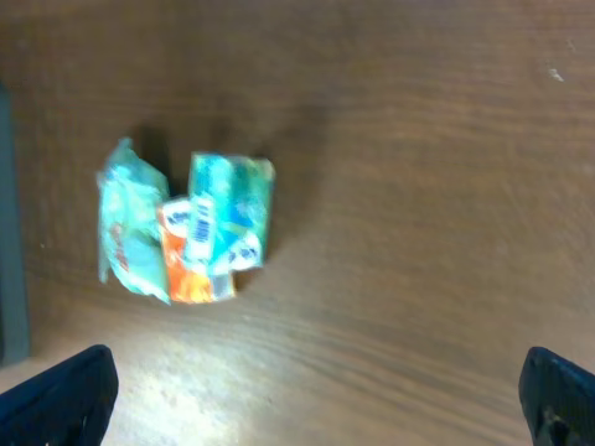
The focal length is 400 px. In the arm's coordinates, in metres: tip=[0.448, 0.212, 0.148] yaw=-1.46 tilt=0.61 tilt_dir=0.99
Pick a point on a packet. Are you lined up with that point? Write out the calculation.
Packet: pixel (231, 185)
Spot straight below the gripper: (441, 270)
Error right in the image ≈ -0.114 m
Error up in the image ≈ 0.049 m
Image right, in the arm's axes = (cos(yaw), sin(yaw)) = (cos(-1.46), sin(-1.46)) = (0.111, -0.994)
Image up, in the arm's axes = (-sin(yaw), cos(yaw)) = (0.994, 0.111)
Move = error right × image right + error up × image up = -0.114 × (0.111, -0.994) + 0.049 × (0.994, 0.111) = (0.036, 0.119) m
Target = tip + move = (0.448, 0.212) + (0.036, 0.119) = (0.484, 0.331) m
Distance to move = √(0.036² + 0.119²) = 0.124 m
Lined up (within 0.02 m)? 0.124 ≥ 0.02, so no
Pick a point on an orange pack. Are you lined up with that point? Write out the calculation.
Orange pack: pixel (195, 289)
Spot straight below the gripper: (441, 270)
Error right in the image ≈ -0.166 m
Error up in the image ≈ -0.024 m
Image right, in the arm's axes = (cos(yaw), sin(yaw)) = (cos(-1.46), sin(-1.46)) = (0.111, -0.994)
Image up, in the arm's axes = (-sin(yaw), cos(yaw)) = (0.994, 0.111)
Move = error right × image right + error up × image up = -0.166 × (0.111, -0.994) + (-0.024) × (0.994, 0.111) = (-0.042, 0.162) m
Target = tip + move = (0.448, 0.212) + (-0.042, 0.162) = (0.406, 0.374) m
Distance to move = √((-0.042)² + 0.162²) = 0.167 m
Lined up (within 0.02 m)? 0.167 ≥ 0.02, so no
